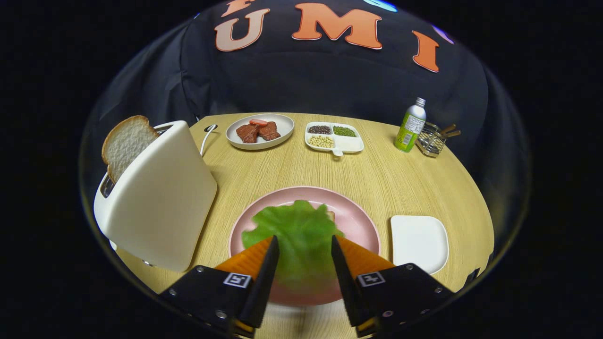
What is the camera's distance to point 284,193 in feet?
0.79

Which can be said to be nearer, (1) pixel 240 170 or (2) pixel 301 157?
(1) pixel 240 170

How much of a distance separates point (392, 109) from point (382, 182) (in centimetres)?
49.9

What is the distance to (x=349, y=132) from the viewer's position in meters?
0.45

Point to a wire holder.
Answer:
(431, 140)

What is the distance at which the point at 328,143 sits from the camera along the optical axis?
39.6 centimetres

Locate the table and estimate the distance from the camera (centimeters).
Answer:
[386,174], 32.3 centimeters

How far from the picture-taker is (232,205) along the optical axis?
249mm

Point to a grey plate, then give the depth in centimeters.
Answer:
(282,127), 46.9 centimeters

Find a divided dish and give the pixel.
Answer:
(351, 143)

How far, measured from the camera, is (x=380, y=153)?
1.294 feet

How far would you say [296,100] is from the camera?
642 mm

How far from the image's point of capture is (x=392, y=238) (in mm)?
194

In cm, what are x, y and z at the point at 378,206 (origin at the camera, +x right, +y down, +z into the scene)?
(14.1, 7.6, 25.0)

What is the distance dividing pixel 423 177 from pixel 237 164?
47.1cm

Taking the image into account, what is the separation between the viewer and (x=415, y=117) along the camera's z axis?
1.028 ft

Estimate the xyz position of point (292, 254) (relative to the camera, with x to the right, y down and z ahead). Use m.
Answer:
(-0.011, 0.105, 0.143)

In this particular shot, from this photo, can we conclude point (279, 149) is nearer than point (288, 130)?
Yes

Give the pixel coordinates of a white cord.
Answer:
[205,139]

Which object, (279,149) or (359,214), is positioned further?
(279,149)

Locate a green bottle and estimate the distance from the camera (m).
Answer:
(411, 126), 0.338 m

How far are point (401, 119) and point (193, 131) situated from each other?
90.9 cm

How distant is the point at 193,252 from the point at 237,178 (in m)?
0.19
